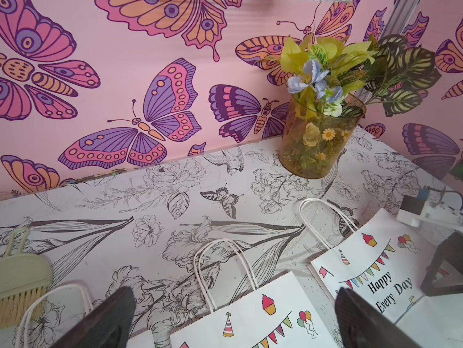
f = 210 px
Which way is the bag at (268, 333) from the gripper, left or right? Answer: Horizontally, the bag at (268, 333) is offset from the gripper to the right.
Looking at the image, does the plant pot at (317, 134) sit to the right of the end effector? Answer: yes
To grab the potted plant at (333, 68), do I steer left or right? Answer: From the hand's current position, the potted plant at (333, 68) is to the right.
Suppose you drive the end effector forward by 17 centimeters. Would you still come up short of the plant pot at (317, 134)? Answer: yes
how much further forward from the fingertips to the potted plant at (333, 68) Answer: The fingertips would come level with the potted plant at (333, 68) after a forward move of 0.363 meters.
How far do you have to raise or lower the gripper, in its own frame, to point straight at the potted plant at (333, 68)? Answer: The gripper's vertical error to the potted plant at (333, 68), expressed in its own frame, is 0.089 meters up.
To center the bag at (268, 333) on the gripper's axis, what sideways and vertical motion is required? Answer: The sideways and vertical offset from the gripper's axis to the bag at (268, 333) is 0.044 meters right and 0.220 meters down.
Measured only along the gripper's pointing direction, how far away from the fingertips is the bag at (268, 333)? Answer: The approach depth from the fingertips to the bag at (268, 333) is about 0.108 meters.
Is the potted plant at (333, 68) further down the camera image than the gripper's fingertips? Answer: No.
